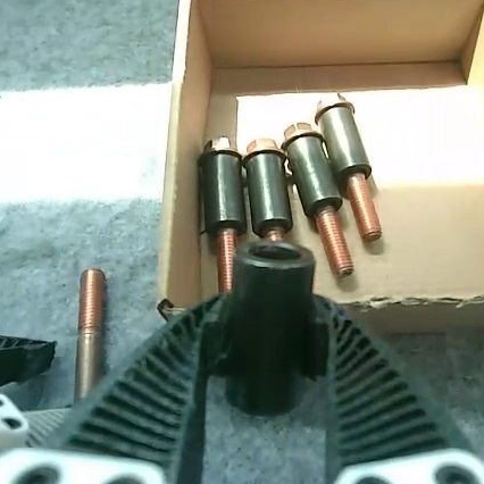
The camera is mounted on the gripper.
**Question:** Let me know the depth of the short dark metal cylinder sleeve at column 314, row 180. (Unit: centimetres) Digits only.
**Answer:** 23

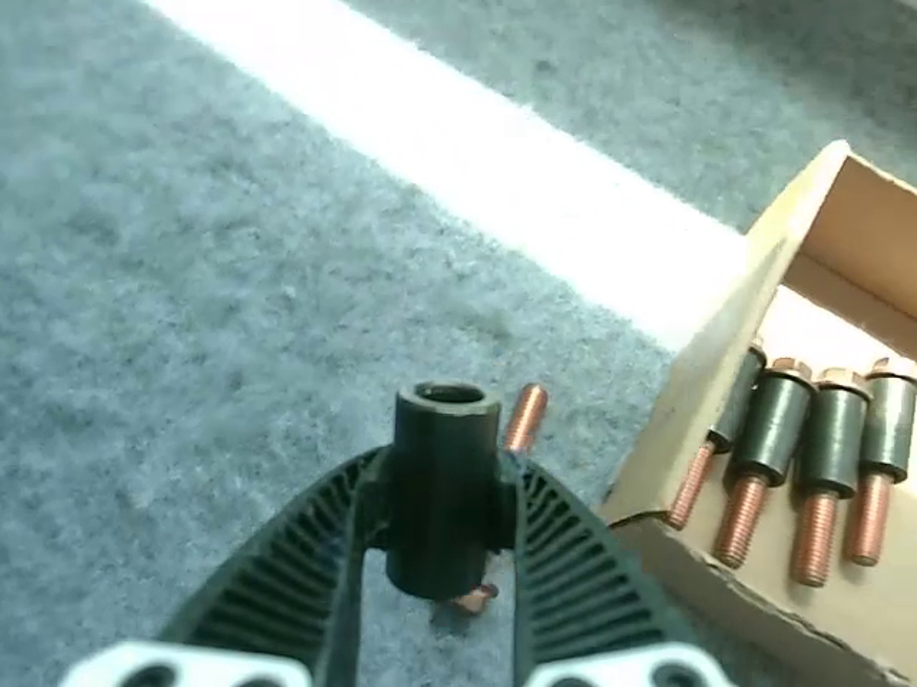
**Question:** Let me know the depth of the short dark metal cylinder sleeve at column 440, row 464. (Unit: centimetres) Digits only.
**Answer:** 11

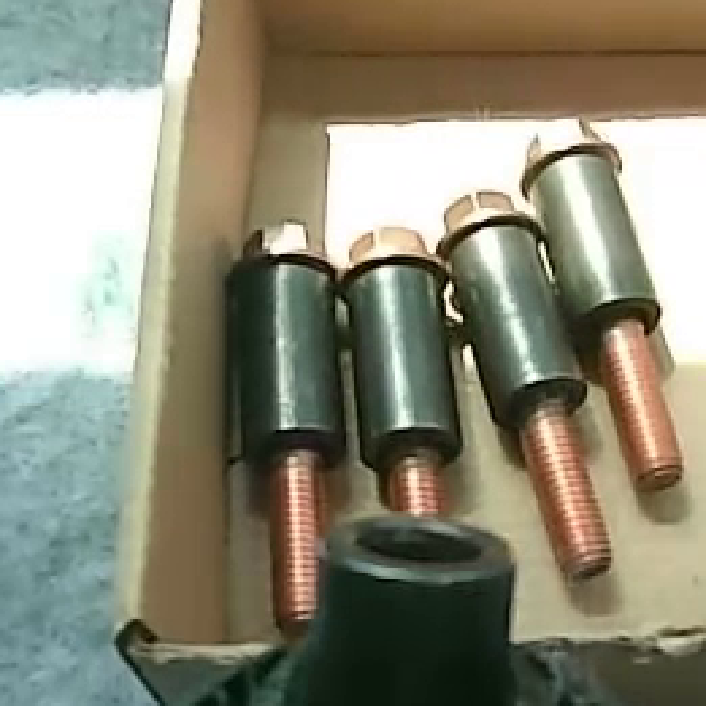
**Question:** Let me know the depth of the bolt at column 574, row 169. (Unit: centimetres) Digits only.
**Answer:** 23

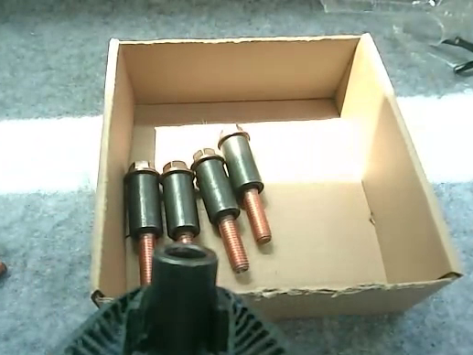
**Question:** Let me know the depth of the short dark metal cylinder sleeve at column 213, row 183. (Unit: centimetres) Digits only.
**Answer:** 23

